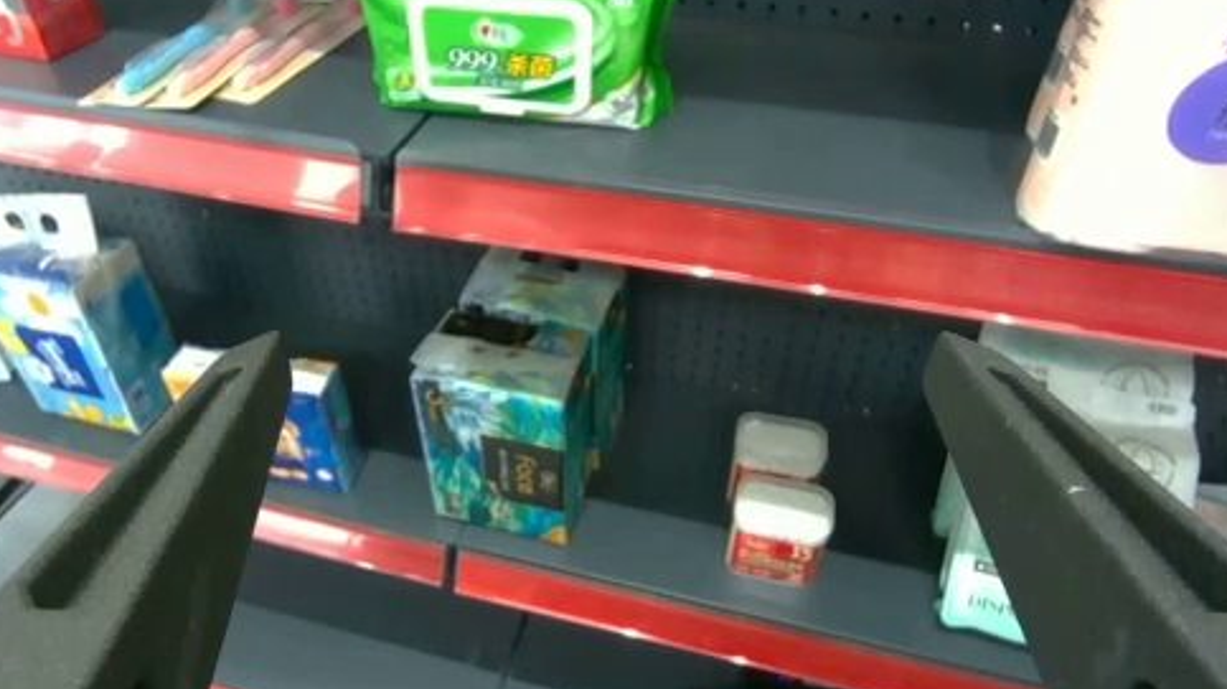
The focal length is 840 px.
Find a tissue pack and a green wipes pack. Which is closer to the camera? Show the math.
Tissue pack: at (69, 306), depth ≈ 75.3 cm
Green wipes pack: at (514, 16), depth ≈ 49.7 cm
Compare the depths: 49.7 < 75.3
Closer: green wipes pack
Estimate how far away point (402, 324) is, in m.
0.967
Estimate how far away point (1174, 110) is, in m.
0.390
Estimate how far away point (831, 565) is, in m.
0.767
